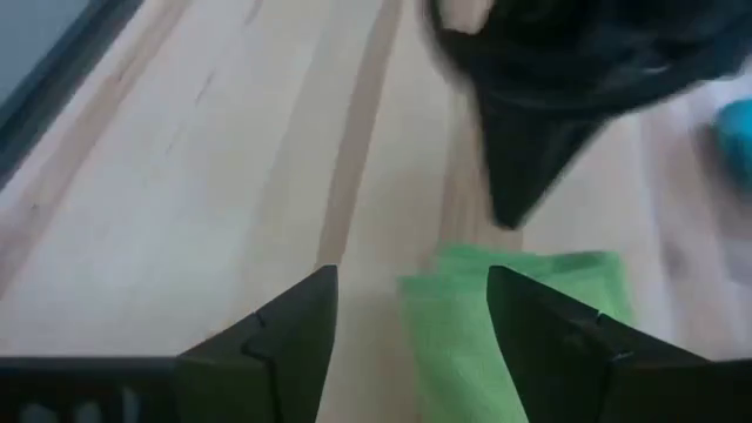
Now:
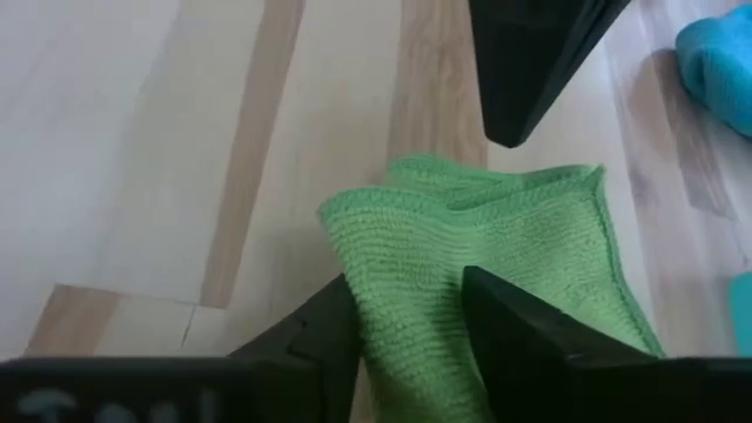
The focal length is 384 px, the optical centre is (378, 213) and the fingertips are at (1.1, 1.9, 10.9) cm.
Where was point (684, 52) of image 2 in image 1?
[722, 130]
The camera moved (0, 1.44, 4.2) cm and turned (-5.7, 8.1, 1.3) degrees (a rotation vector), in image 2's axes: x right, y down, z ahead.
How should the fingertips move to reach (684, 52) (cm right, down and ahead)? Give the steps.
In image 1: (722, 130)
Lens distortion: small
Corrected for the turn = (722, 130) rotated by (5.7, -8.1, -1.3) degrees = (640, 93)
Parallax in x = 640 - 684 = -44 px
Pixels from centre = 640 - 378 = 262 px
Depth = (focal length · move right - pixels from centre · move ahead) / parallax = (384 · 0 - 262 · 4.2) / (-44) = (0 - 1100.4) / (-44) = -1100.4 / (-44) = 25.0 cm
Right of the camera ≈ 20.2 cm
Down from the camera ≈ -10.7 cm
From the fingertips = (right, down, depth) - fingertips = (20.2, -10.7, 25.0) - (1.1, 1.9, 10.9) = (19.1, -12.6, 14.1) cm
Is that point where the fingertips would close? no
